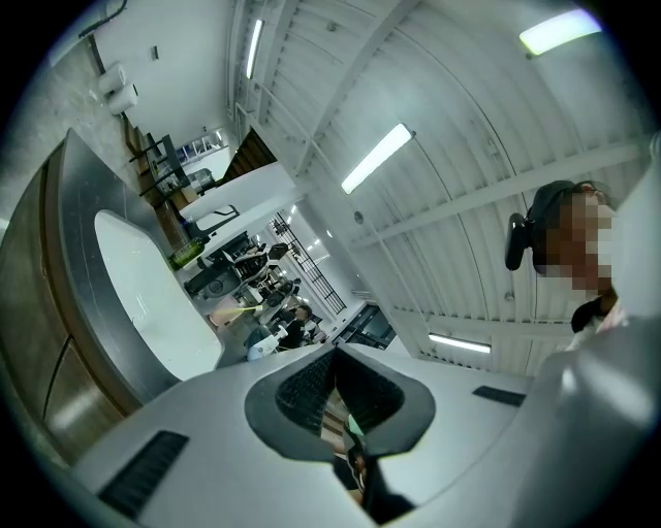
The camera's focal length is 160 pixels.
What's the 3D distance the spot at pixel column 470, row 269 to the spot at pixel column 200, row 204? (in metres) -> 4.54m
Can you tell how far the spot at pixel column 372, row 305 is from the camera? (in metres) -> 4.94m
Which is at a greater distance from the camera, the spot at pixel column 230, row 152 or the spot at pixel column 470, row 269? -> The spot at pixel column 230, row 152
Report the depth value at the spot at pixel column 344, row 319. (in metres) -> 4.66m
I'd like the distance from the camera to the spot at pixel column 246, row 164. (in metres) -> 3.49m
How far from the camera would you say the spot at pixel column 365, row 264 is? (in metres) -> 3.28m
